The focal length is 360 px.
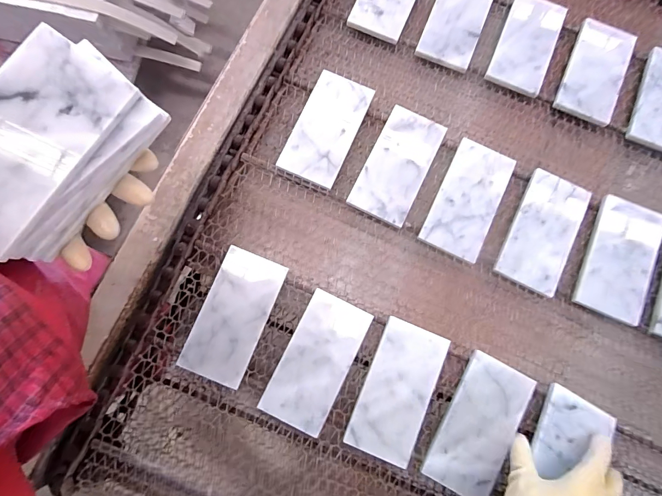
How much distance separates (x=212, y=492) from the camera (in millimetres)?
429

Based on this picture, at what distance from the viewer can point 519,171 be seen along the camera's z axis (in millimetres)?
512

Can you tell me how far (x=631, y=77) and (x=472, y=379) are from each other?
535mm

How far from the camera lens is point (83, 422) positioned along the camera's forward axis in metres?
0.429

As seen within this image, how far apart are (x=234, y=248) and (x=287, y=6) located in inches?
14.86

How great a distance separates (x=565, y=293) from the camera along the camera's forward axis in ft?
1.569

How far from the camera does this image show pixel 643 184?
1.709 feet

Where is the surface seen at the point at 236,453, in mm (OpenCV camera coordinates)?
(-122, 267, 468)

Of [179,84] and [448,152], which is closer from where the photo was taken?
[448,152]

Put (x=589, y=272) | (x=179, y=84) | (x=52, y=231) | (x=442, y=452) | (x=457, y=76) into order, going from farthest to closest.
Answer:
(x=179, y=84) → (x=457, y=76) → (x=589, y=272) → (x=442, y=452) → (x=52, y=231)

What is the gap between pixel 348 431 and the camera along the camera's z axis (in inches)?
16.79

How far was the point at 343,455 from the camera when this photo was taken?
432 mm

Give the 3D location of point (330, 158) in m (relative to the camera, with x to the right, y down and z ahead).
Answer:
(-0.001, -0.120, 0.480)

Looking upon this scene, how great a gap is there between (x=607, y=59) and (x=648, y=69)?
6.1 cm

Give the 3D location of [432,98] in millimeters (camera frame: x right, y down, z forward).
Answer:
(148, -218, 526)

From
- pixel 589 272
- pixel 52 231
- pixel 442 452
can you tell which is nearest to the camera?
pixel 52 231

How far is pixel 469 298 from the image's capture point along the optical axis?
0.483 meters

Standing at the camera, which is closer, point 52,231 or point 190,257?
point 52,231

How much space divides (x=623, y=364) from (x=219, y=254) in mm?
548

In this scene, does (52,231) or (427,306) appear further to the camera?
(427,306)

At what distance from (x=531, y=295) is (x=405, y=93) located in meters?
0.337

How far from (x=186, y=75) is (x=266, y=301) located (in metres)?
1.325

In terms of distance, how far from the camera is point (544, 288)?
0.461 m
